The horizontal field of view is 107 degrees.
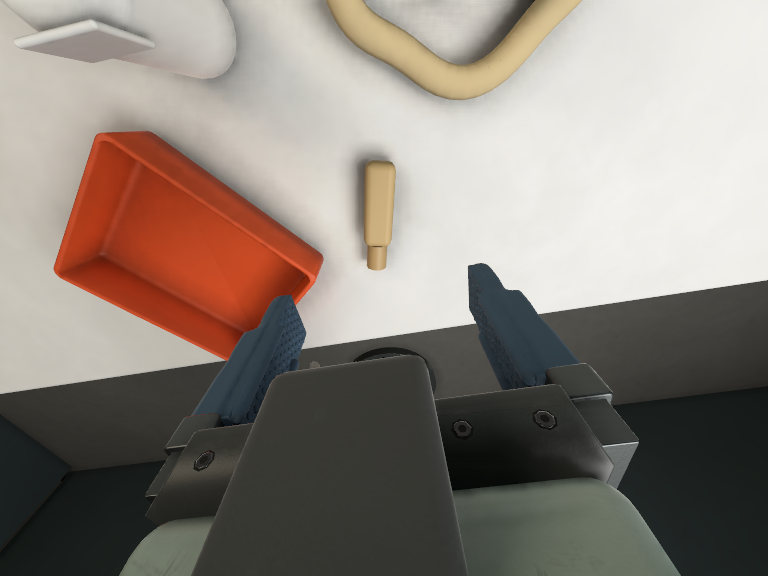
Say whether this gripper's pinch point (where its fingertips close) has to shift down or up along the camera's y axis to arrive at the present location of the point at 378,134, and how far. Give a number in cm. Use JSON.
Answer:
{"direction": "up", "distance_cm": 16.6}

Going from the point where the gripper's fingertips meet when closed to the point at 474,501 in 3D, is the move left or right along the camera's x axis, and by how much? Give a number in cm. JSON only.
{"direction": "right", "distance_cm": 1.7}

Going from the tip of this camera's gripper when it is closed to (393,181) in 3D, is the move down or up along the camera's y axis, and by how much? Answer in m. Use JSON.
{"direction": "up", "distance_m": 0.116}

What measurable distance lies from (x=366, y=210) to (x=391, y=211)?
0.027 m

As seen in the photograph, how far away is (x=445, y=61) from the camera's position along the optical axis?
0.247 meters

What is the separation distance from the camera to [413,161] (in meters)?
0.307

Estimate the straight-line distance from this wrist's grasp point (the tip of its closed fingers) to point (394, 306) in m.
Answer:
0.245

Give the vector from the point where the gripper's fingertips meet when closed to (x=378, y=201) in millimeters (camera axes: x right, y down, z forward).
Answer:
(-5, -98, 140)

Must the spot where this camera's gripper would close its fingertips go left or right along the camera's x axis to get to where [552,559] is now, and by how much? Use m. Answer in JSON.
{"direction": "right", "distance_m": 0.026}

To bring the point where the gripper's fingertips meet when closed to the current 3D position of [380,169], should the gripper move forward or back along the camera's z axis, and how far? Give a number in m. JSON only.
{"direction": "forward", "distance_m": 0.125}

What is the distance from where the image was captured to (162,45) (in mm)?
179

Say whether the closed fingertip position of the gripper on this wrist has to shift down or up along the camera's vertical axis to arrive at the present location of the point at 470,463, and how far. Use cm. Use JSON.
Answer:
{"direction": "down", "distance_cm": 2.8}

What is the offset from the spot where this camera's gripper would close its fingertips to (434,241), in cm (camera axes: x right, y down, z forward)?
(6.4, -6.5, 19.5)

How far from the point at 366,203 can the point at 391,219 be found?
32 mm

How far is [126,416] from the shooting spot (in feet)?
5.343

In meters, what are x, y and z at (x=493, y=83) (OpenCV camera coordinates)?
(0.096, -0.179, 0.248)

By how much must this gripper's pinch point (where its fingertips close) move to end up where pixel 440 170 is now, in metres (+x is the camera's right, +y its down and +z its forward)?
(0.063, -0.136, 0.154)

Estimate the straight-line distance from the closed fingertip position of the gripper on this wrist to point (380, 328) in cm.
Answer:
26.9

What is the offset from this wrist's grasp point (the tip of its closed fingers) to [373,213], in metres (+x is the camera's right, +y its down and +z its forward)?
(-0.010, -0.087, 0.146)

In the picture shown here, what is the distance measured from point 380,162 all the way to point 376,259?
0.105 metres
